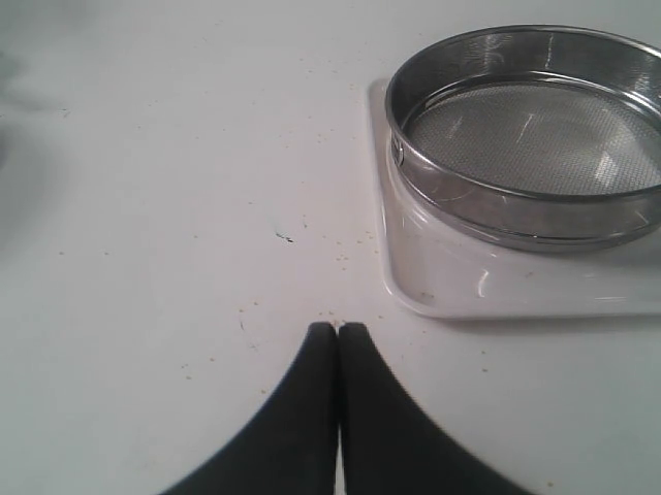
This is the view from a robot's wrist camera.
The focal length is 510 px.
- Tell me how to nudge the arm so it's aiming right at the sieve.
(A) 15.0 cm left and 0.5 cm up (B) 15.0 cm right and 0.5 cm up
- (B)
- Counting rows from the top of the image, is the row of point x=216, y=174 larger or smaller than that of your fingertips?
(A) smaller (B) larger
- (A)
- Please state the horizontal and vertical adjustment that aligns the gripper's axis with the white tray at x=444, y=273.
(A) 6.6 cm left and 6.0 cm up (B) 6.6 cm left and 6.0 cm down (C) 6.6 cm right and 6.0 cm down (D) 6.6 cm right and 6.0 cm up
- (C)
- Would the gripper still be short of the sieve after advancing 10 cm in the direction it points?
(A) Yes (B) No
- (A)
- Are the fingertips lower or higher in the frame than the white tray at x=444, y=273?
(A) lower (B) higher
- (A)
